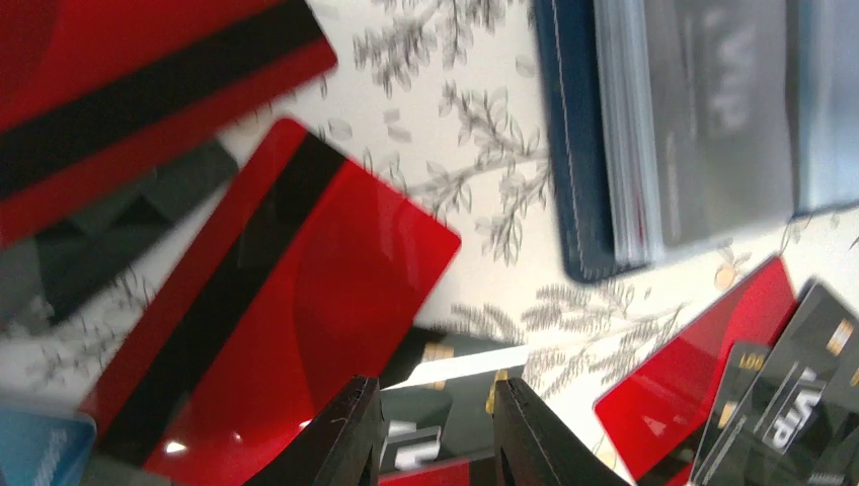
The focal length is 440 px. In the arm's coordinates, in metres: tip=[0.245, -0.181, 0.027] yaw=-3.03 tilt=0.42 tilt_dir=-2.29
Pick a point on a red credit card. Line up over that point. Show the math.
Red credit card: at (282, 311)
Where the gripper would land: (413, 360)
Gap right in the picture ~ -0.032 m
Gap up in the picture ~ 0.017 m
Picture right, in the arm's axes = (cos(yaw), sin(yaw)) = (cos(-3.03), sin(-3.03)) = (-0.994, -0.111)
Picture up, in the arm's axes = (-sin(yaw), cos(yaw)) = (0.111, -0.994)
Move = gap right * picture right + gap up * picture up = -0.032 * (-0.994, -0.111) + 0.017 * (0.111, -0.994) = (0.034, -0.013) m
Target = tip + move = (0.245, -0.181) + (0.034, -0.013) = (0.279, -0.194) m
Distance to move = sqrt(0.034**2 + (-0.013)**2) = 0.036 m
Already lined up (within 0.02 m)? 0.036 >= 0.02, so no
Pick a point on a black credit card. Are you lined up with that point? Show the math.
Black credit card: at (785, 442)
Where the gripper would land: (413, 360)
Gap right in the picture ~ 0.142 m
Gap up in the picture ~ -0.054 m
Picture right, in the arm's axes = (cos(yaw), sin(yaw)) = (cos(-3.03), sin(-3.03)) = (-0.994, -0.111)
Picture up, in the arm's axes = (-sin(yaw), cos(yaw)) = (0.111, -0.994)
Move = gap right * picture right + gap up * picture up = 0.142 * (-0.994, -0.111) + (-0.054) * (0.111, -0.994) = (-0.147, 0.038) m
Target = tip + move = (0.245, -0.181) + (-0.147, 0.038) = (0.098, -0.143) m
Distance to move = sqrt((-0.147)**2 + 0.038**2) = 0.152 m
Lined up (within 0.02 m)? 0.152 >= 0.02, so no
